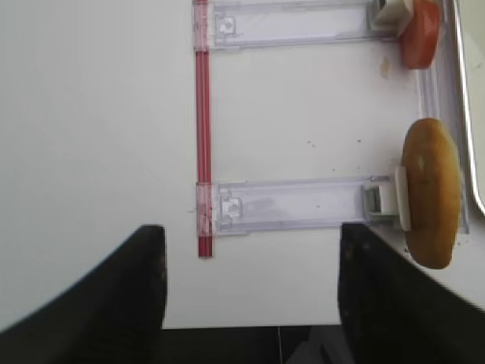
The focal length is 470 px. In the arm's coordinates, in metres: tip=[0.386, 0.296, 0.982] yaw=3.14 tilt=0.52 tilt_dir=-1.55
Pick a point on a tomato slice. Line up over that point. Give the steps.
Tomato slice: pixel (418, 38)
Going straight down, the gripper lands at: (254, 233)
Gap right in the picture: about 0.108 m
Gap up in the picture: about 0.123 m
Picture right, in the arm's axes = (cos(yaw), sin(yaw)) = (cos(3.14), sin(3.14)) = (-1.000, 0.002)
Picture up, in the arm's axes = (-sin(yaw), cos(yaw)) = (-0.002, -1.000)
Move = gap right * picture right + gap up * picture up = 0.108 * (-1.000, 0.002) + 0.123 * (-0.002, -1.000) = (-0.108, -0.123) m
Goal = tip + move = (0.386, 0.296) + (-0.108, -0.123) = (0.278, 0.173) m
Length of the move = sqrt((-0.108)^2 + (-0.123)^2) = 0.164 m
Lined up before moving (within 0.02 m)? 0.164 >= 0.02, so no
